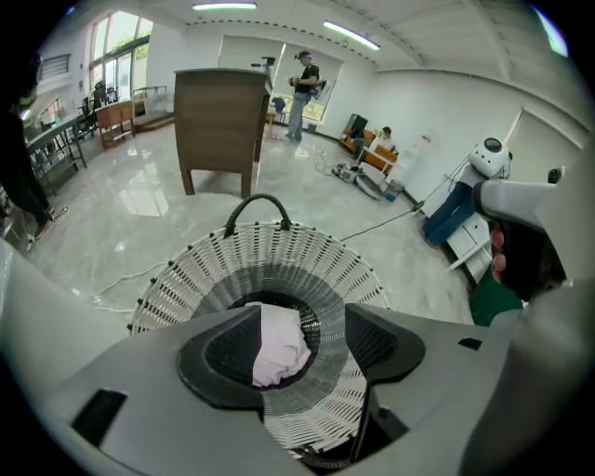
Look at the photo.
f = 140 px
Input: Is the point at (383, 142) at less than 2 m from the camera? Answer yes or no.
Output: no
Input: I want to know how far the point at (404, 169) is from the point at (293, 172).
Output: approx. 2.11 m
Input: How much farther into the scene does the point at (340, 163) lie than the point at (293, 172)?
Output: approx. 0.86 m
